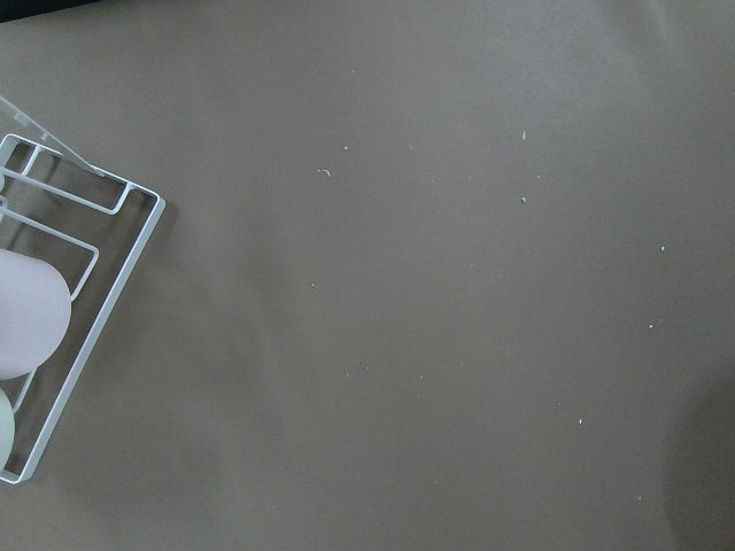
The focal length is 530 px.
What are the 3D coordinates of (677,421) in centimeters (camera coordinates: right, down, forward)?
(23.5, 10.9, 40.4)

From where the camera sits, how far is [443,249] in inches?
16.45

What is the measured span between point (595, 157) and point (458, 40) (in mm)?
150

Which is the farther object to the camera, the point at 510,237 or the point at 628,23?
the point at 628,23

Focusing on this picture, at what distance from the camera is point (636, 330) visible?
415 mm

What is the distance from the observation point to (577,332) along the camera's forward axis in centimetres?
41.2

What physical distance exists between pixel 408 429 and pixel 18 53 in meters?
0.429

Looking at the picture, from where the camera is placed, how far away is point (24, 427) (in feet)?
1.248

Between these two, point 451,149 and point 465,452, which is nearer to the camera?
point 465,452

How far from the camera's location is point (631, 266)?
1.387 ft

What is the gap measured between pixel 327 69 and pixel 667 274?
319mm

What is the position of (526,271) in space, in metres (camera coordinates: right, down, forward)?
(0.124, -0.006, 0.418)

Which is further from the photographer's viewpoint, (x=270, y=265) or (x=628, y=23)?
(x=628, y=23)

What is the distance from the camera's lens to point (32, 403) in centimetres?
38.3

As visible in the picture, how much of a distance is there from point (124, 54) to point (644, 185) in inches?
17.16

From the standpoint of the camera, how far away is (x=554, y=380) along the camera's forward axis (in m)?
0.405

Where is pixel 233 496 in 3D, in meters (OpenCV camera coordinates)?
(-0.096, 0.155, 0.380)

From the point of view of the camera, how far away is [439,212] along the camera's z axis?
1.386 feet

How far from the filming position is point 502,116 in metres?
0.439

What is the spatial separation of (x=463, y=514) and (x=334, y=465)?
0.099 m

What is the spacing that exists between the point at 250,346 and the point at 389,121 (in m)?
0.210
